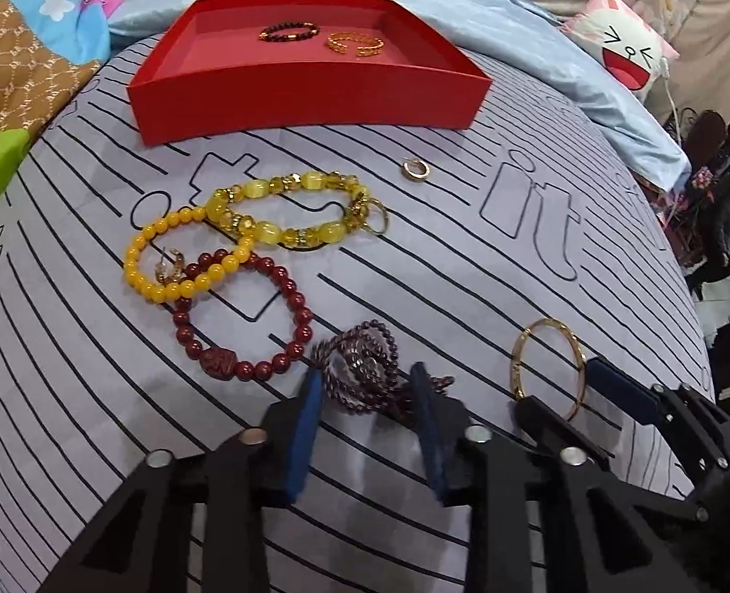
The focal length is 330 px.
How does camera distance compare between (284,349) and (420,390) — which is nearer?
(420,390)

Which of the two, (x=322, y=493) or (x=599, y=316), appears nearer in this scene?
(x=322, y=493)

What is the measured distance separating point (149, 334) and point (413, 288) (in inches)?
4.90

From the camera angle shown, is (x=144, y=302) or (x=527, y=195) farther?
(x=527, y=195)

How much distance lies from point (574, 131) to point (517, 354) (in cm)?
31.5

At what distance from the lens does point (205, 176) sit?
0.523 feet

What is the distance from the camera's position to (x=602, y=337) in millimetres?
167

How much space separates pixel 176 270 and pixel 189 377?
51 mm

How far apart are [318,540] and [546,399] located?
126 millimetres

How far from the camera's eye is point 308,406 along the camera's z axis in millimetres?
96

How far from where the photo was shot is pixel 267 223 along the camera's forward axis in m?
0.141

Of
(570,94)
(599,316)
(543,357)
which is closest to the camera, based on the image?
(543,357)

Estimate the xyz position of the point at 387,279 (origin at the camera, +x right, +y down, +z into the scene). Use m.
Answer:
(0.011, -0.008, 0.154)

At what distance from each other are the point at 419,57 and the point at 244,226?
256 mm

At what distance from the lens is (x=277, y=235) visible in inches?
5.64

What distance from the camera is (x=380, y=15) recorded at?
0.943 feet

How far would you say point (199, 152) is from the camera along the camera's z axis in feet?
0.544

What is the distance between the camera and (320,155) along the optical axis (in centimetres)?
18.0

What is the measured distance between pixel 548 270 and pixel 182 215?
210 mm

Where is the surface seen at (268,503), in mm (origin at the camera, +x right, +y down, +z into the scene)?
(-23, 50, 65)

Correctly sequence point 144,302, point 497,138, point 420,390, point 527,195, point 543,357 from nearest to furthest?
point 420,390 < point 144,302 < point 543,357 < point 527,195 < point 497,138

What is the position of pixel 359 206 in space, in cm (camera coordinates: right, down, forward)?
(-0.3, -4.5, 15.9)

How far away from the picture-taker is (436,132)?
21.4cm
